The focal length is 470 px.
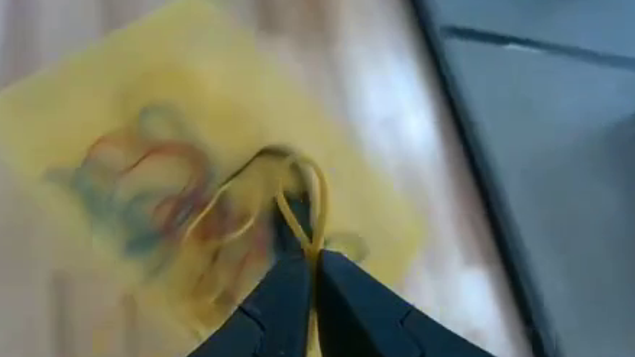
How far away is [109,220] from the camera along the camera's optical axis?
1.014 ft

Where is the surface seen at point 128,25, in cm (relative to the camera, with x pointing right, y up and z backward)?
(-15.7, 12.7, -38.1)

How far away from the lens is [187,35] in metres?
0.41

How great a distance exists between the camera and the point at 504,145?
2.04 metres

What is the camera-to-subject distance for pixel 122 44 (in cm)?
37.0

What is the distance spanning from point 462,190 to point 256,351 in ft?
1.54

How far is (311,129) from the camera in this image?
43.3 centimetres

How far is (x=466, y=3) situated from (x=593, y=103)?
872 mm

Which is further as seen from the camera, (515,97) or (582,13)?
(582,13)

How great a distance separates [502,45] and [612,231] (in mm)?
985

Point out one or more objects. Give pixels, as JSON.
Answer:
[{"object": "thin yellow rubber band", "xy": [323, 197]}]

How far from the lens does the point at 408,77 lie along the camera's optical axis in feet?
1.75

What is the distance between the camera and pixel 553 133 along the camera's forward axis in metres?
2.26

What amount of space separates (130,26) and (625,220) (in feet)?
8.05

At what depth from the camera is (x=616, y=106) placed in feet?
8.73

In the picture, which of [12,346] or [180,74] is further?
[180,74]

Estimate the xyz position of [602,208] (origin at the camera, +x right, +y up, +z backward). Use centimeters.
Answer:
(126.7, -13.8, -220.5)

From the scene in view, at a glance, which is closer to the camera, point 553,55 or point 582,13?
point 553,55
